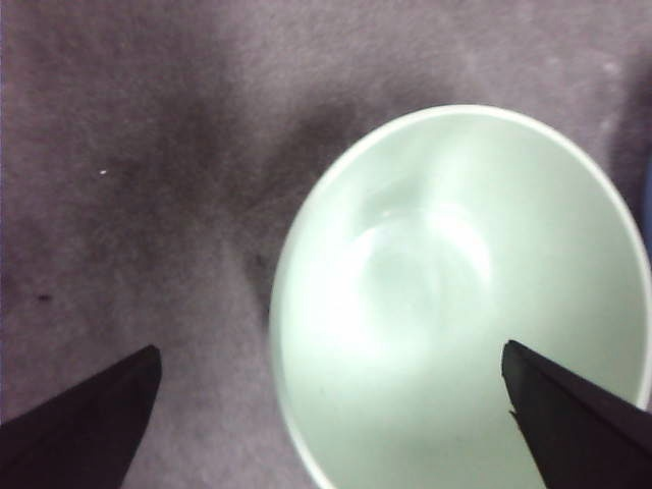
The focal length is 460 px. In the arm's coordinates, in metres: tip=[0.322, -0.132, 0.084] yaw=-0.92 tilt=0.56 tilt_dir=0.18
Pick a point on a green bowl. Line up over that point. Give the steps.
Green bowl: at (448, 306)
Where the gripper would land: (308, 346)
Offset right in the image ≈ 0.067 m
Offset up in the image ≈ 0.013 m
Image right, in the arm's axes = (cos(yaw), sin(yaw)) = (cos(-0.92), sin(-0.92)) = (0.606, -0.796)
Image up, in the arm's axes = (-sin(yaw), cos(yaw)) = (0.796, 0.606)
Move = offset right × image right + offset up × image up = 0.067 × (0.606, -0.796) + 0.013 × (0.796, 0.606) = (0.051, -0.045) m
Target = tip + move = (0.322, -0.132) + (0.051, -0.045) = (0.373, -0.177) m
Distance to move = √(0.051² + (-0.045)²) = 0.068 m
Lined up to begin with (within 0.02 m)? 0.068 ≥ 0.02, so no
